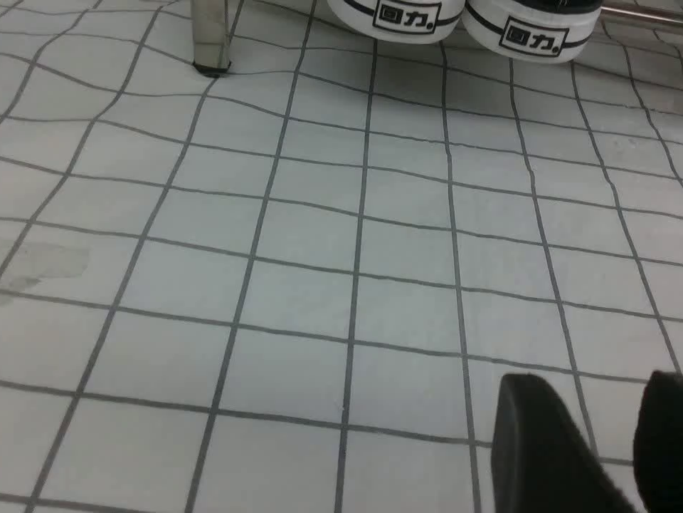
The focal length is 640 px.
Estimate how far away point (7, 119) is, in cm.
33.5
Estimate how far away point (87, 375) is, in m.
0.237
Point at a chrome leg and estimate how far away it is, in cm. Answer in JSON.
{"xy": [212, 35], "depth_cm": 38.0}
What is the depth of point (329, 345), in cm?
26.2
